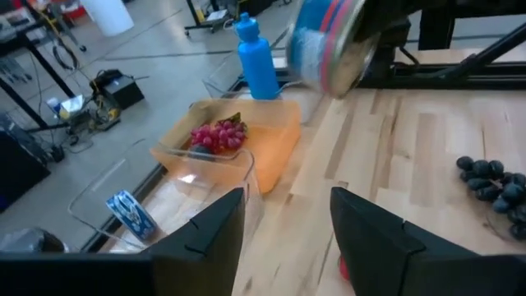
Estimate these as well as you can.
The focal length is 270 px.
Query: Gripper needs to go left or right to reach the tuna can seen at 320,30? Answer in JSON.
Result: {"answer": "right"}
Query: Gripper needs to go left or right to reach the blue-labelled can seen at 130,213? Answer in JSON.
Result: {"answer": "left"}
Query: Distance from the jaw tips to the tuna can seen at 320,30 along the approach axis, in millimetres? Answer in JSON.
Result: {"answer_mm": 125}
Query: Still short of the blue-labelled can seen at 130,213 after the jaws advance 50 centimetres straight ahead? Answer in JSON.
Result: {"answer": false}
